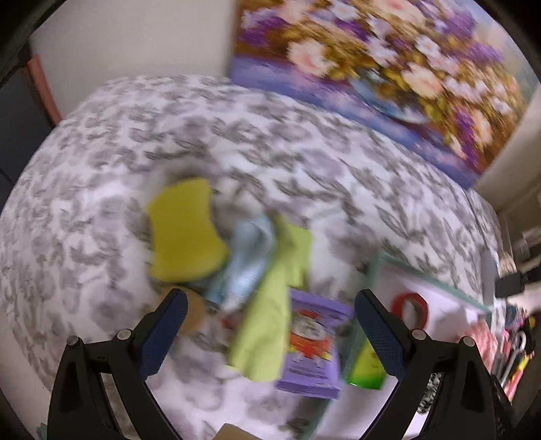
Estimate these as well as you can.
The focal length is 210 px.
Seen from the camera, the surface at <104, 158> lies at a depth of 9.9 in.
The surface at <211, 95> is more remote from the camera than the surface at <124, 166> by 3.2 in.
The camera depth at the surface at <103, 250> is 7.8 in.
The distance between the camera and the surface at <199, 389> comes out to 6.1 in.
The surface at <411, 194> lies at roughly 10.9 in from the camera.
